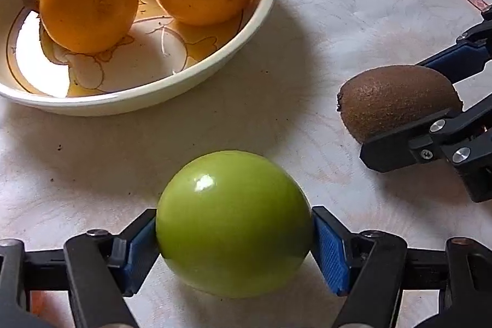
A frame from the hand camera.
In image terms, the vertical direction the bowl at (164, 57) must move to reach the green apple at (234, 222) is down.
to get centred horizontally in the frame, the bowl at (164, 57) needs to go right.
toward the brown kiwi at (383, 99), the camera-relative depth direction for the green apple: farther
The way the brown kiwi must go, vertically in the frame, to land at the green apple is down.
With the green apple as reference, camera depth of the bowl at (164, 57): farther.
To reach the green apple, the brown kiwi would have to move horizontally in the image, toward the left.
